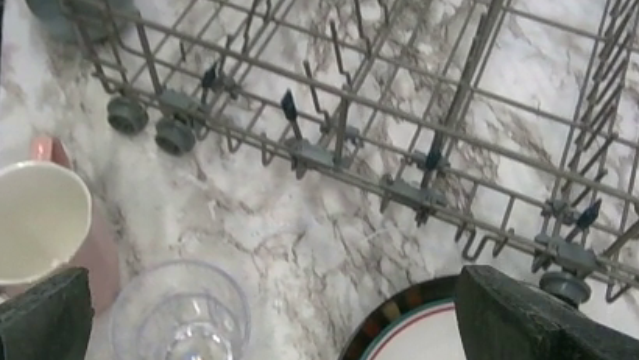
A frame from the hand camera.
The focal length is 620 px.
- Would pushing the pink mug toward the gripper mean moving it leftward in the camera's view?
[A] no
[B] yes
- A
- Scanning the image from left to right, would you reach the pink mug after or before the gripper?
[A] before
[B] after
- A
